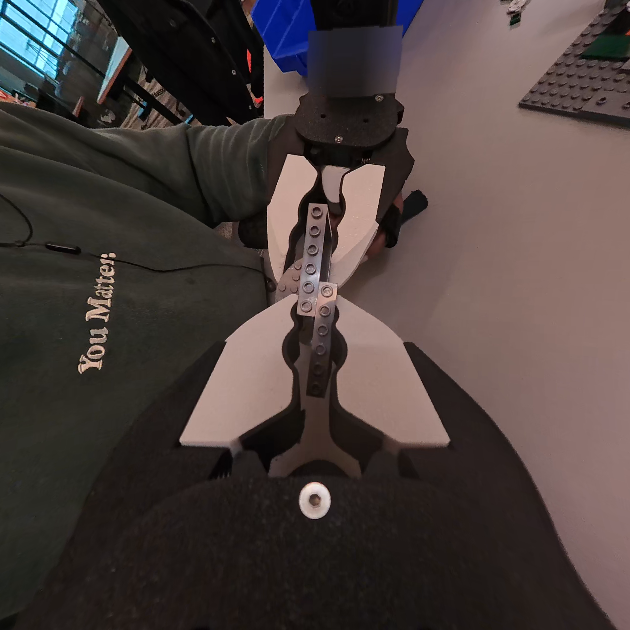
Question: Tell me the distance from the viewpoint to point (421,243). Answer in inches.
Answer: I'd say 9.9 in.

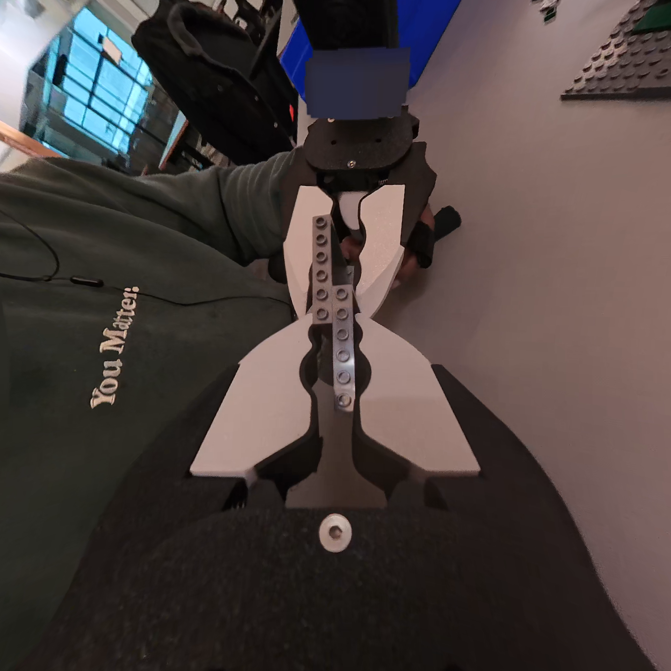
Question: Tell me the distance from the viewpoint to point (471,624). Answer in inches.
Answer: I'd say 1.6 in.

